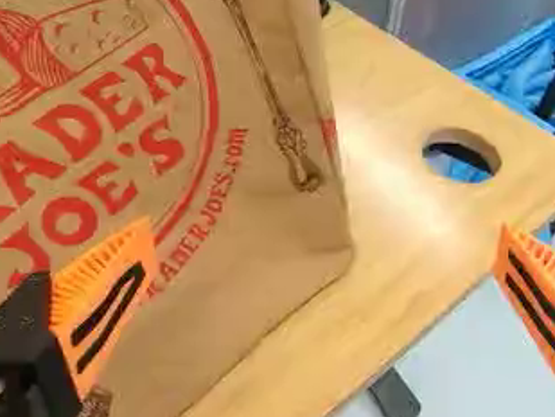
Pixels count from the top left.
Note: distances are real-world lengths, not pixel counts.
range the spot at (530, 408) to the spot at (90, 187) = 102.9 cm.
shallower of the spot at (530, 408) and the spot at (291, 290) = The spot at (291, 290).
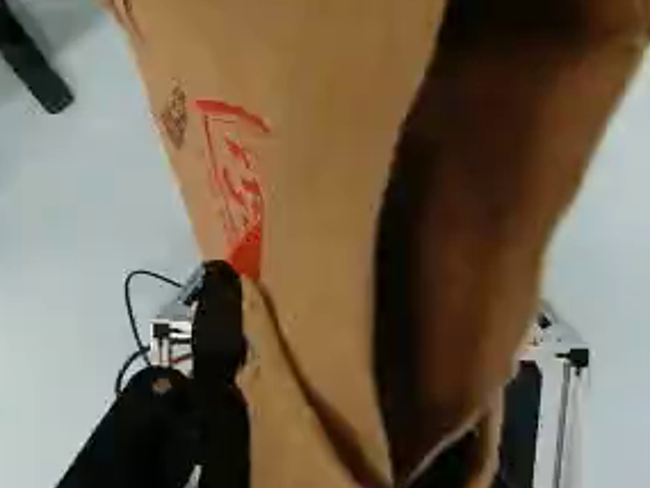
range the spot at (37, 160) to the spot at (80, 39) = 31.0 cm.
